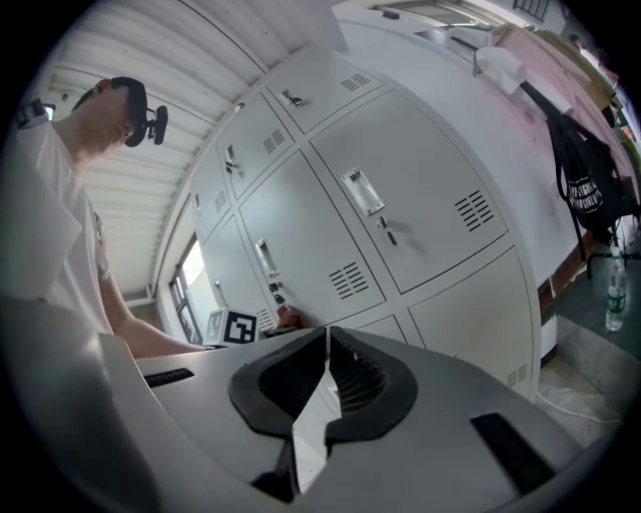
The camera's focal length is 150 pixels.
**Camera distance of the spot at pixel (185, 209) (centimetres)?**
181.8 cm, roughly.

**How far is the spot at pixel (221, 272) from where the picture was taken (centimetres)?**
Close to 49.4 cm.

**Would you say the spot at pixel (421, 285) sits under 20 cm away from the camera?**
No

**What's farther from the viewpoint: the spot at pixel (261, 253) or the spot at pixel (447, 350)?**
The more distant is the spot at pixel (261, 253).

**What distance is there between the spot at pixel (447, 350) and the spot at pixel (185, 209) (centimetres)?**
Roughly 299.5 cm in a straight line.

